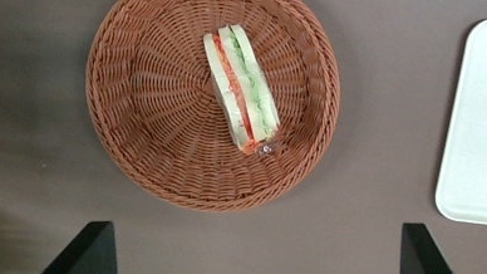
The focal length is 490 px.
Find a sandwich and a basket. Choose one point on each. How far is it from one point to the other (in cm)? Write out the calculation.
Sandwich: at (240, 83), depth ≈ 52.3 cm
Basket: at (153, 106), depth ≈ 60.7 cm
Gap in the image plane ≈ 12.2 cm
Depth gap = 60.7 − 52.3 = 8.4 cm
Total distance = √(gap in the image plane² + depth gap²) = √(12.2² + 8.4²) = 14.8 cm
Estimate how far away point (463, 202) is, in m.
0.64
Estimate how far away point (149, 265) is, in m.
0.67
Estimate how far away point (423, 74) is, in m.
0.61
